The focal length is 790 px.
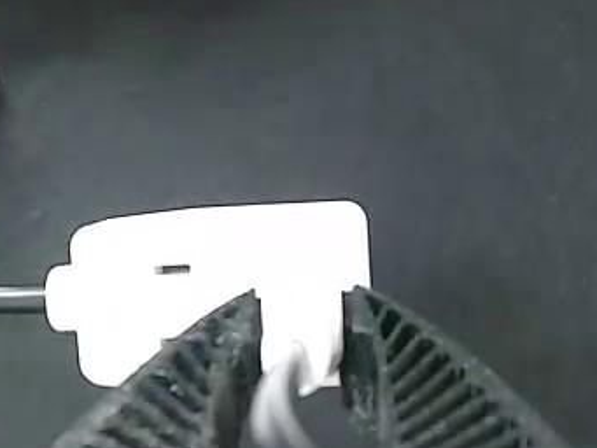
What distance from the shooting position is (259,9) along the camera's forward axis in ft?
0.805

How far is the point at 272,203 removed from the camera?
8.48 inches

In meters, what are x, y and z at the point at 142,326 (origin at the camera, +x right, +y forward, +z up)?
(-0.026, 0.137, -0.017)

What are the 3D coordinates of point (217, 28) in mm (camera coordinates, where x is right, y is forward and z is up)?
(-24, 242, 59)

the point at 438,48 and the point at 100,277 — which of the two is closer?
the point at 100,277

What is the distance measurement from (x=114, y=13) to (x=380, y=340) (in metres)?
0.163

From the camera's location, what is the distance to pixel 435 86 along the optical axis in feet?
0.768

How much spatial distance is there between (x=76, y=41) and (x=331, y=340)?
14.9cm

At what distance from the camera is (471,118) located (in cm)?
22.9

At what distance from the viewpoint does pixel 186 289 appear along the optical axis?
136 mm

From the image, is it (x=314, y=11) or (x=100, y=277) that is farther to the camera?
(x=314, y=11)

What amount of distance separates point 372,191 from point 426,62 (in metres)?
0.048

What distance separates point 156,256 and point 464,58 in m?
0.139

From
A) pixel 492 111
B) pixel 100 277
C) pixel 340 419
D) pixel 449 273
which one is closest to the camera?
pixel 100 277

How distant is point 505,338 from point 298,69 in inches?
3.88

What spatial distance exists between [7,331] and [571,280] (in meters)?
0.143

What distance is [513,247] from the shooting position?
8.32 inches

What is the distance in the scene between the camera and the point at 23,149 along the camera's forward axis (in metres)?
0.222

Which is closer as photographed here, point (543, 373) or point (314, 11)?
point (543, 373)

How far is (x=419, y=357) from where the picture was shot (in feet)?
0.378

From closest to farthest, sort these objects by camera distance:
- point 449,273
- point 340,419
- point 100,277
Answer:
point 100,277, point 340,419, point 449,273

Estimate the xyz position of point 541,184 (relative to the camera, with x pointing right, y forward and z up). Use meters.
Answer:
(0.069, 0.220, 0.011)

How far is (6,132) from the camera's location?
224mm
